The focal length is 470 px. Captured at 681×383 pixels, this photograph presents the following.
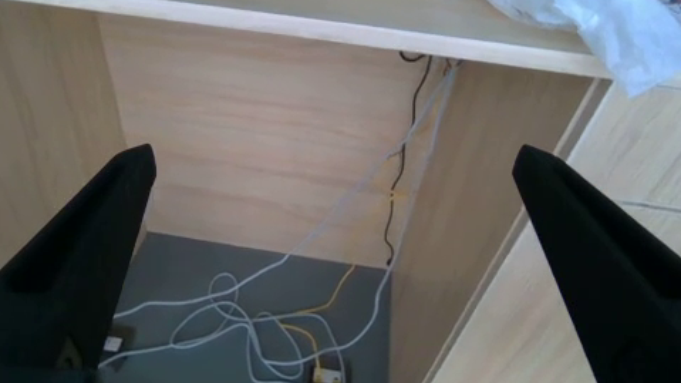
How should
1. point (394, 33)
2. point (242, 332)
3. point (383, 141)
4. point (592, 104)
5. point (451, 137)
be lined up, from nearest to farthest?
1. point (394, 33)
2. point (592, 104)
3. point (451, 137)
4. point (383, 141)
5. point (242, 332)

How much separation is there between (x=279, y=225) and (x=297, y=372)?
36.1 cm

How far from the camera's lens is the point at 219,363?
1.088 m

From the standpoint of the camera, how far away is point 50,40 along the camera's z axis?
0.747 metres

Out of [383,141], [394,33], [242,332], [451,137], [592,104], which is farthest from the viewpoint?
[242,332]

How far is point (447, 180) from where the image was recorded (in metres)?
0.847

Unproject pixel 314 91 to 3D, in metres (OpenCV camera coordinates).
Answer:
(-0.052, -0.202, 0.949)

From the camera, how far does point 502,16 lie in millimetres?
429

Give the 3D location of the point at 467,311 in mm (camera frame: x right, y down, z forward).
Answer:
(175, 167, 675)

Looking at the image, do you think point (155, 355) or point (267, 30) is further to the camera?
point (155, 355)

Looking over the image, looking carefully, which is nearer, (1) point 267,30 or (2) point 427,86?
(1) point 267,30

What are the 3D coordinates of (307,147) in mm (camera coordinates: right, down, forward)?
(-74, -98, 1050)

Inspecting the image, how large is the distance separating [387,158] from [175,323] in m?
0.651

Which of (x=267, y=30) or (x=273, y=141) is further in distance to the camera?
(x=273, y=141)

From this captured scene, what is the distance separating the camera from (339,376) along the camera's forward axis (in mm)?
1107

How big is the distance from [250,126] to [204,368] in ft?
1.865

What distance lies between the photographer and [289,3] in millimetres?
398

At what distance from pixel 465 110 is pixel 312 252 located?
65.4 centimetres

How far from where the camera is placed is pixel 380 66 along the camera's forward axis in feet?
2.947

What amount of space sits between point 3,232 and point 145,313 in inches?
18.81

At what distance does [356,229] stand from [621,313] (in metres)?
1.111

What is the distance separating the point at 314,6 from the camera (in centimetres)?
40.2

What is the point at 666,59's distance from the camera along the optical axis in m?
0.333
